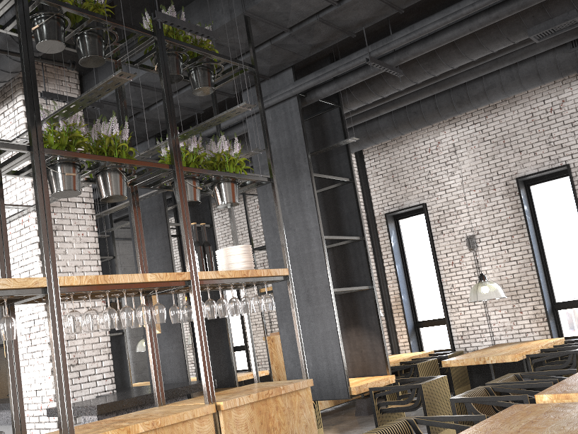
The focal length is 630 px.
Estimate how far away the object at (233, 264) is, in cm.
566.0
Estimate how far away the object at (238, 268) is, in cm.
565.2
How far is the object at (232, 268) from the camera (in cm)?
565.4
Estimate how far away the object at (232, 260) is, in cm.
566.5
